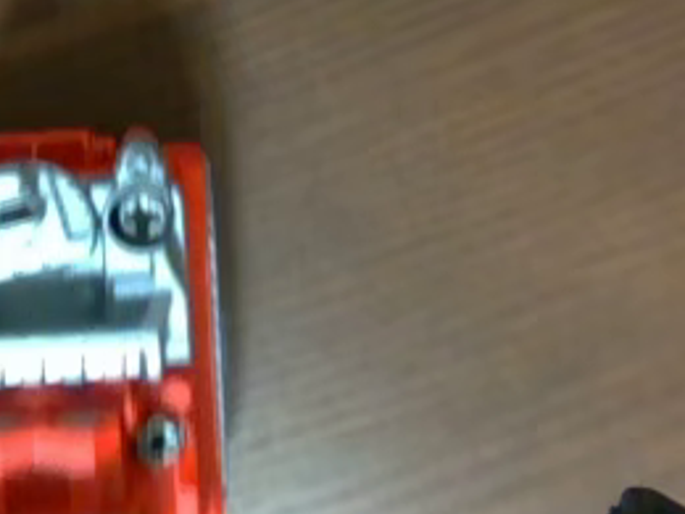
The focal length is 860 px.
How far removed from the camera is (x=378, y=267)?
215 millimetres

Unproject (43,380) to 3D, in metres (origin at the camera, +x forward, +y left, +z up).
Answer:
(0.143, 0.052, -0.022)

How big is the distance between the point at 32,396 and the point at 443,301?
0.364 ft

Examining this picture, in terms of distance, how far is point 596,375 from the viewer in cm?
23.3

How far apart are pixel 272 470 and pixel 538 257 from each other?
86mm

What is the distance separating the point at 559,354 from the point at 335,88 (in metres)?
0.09

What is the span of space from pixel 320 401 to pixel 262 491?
2.9cm

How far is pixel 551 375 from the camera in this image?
0.758 feet

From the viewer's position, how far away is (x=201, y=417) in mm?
175

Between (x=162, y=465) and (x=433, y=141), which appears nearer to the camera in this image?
(x=162, y=465)

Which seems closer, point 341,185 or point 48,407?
point 48,407

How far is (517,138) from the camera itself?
21.4cm

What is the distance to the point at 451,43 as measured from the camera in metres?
0.20

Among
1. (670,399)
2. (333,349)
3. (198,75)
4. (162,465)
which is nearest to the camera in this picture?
(162,465)

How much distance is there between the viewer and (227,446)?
0.720 ft

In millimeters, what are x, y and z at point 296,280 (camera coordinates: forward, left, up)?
(212, 12, -6)

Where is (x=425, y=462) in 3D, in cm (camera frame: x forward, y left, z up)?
(23.0, -2.0, -5.3)

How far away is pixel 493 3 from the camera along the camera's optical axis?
20.5cm

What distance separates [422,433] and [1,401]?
0.12 meters

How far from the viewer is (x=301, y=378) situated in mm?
219

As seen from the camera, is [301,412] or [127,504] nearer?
[127,504]

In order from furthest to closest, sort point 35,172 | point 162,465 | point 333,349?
1. point 333,349
2. point 162,465
3. point 35,172

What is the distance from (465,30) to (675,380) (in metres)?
0.11
